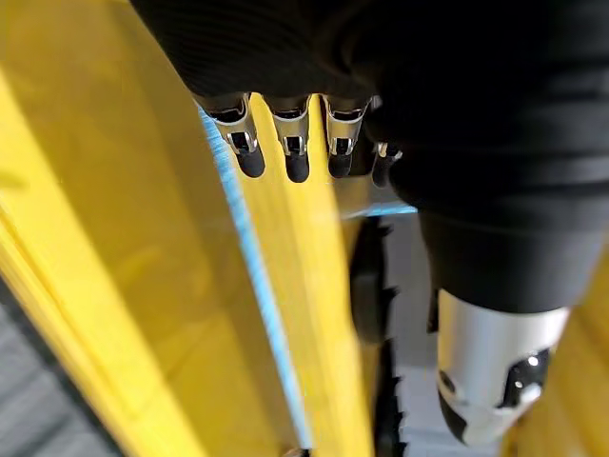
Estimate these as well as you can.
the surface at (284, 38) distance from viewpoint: 6.6 cm.
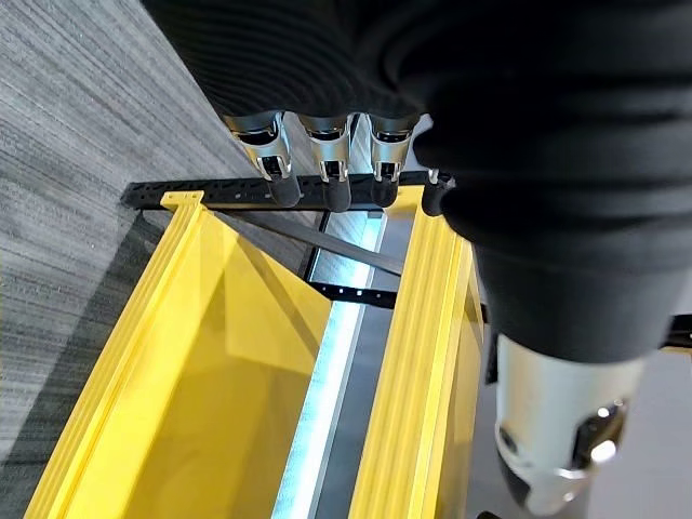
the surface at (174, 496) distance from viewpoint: 40.4 cm.
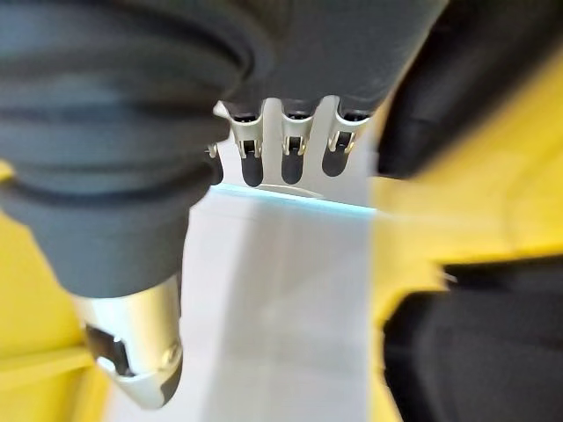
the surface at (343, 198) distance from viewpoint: 77.4 cm.
